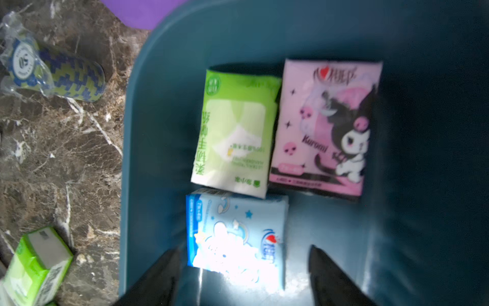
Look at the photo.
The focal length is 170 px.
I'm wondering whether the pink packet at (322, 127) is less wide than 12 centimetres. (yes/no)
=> yes
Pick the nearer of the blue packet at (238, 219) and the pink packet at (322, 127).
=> That's the pink packet.
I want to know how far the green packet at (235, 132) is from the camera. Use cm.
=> Roughly 10.7 centimetres.
